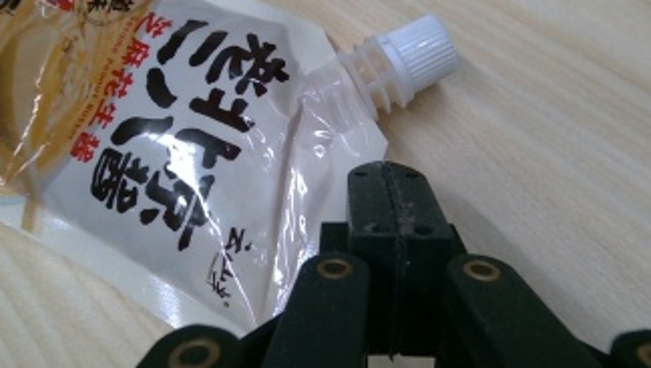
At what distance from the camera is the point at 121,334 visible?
0.120 m

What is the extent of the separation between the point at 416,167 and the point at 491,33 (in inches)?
1.91

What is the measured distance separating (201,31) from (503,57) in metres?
0.085

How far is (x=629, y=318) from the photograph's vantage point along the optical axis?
104 millimetres

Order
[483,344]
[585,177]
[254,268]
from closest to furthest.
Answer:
[483,344] < [254,268] < [585,177]

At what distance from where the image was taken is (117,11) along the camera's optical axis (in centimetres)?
12.8

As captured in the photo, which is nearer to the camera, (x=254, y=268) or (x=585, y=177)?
(x=254, y=268)

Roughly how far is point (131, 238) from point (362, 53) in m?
0.077

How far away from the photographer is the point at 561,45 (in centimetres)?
12.4

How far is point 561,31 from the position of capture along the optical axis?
125 millimetres

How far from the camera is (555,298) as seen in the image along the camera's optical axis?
0.107 metres

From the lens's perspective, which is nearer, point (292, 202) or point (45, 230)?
point (292, 202)

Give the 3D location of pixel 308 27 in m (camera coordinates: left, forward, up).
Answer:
(0.005, 0.134, 0.049)

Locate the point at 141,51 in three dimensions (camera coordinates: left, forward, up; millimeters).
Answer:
(51, 120, 37)

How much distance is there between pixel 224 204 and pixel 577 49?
0.355 feet

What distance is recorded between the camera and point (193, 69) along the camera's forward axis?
0.099 m

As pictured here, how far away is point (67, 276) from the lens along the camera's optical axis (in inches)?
4.95

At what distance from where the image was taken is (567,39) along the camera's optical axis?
0.124 meters

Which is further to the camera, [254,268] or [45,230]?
[45,230]

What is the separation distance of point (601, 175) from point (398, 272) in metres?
0.074

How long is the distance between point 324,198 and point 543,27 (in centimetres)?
8.8

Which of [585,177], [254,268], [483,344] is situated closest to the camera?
[483,344]

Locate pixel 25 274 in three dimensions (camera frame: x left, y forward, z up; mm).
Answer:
(85, 127, -26)
